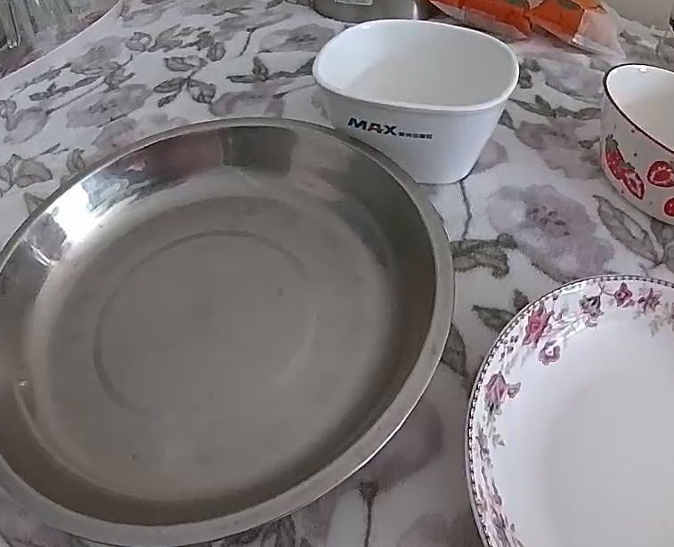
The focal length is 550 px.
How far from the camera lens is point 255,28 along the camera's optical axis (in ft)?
1.546

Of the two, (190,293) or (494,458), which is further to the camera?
(190,293)

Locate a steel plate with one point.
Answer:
(204, 331)

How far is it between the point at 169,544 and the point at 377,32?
0.310m

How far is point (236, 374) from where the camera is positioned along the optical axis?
239mm

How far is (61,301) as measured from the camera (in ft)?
0.909

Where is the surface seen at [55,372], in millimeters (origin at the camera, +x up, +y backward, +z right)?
(-42, -248, -143)

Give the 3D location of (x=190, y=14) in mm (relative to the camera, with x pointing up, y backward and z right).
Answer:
(280, -516, -150)

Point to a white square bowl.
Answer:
(418, 100)

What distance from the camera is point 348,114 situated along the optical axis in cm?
28.0

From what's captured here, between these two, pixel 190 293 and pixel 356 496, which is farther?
pixel 190 293

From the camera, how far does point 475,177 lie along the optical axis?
31.6 cm

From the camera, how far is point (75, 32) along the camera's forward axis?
519 millimetres

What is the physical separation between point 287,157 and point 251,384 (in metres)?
0.134

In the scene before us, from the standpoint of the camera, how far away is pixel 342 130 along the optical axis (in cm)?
29.8

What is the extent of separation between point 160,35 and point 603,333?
47.4cm

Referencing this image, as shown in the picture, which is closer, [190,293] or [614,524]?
[614,524]

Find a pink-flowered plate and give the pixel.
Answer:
[649, 464]

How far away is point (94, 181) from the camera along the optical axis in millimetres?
294

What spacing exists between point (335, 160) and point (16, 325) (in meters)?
0.188
